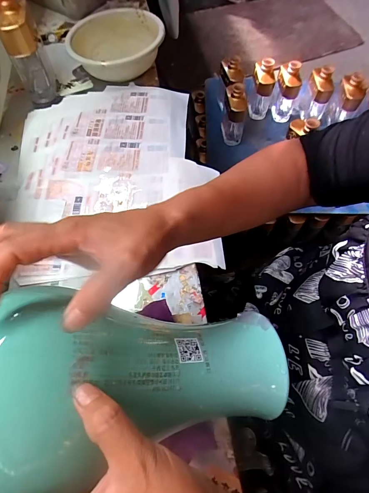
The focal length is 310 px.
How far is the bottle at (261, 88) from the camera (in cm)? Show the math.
Endpoints: (268, 57), (256, 120)
Actual size ≈ 21.0 cm
Size in the image = √((268 - 256)² + (120 - 57)²) = 64 px
Distance = focal length · actual size / size in the image = 310 · 21.0 / 64 = 101.7 cm
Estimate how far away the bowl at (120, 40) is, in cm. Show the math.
Endpoints: (64, 41), (162, 41)
Actual size ≈ 20.4 cm
Size in the image = 162 - 64 = 98 px
Distance = focal length · actual size / size in the image = 310 · 20.4 / 98 = 64.5 cm
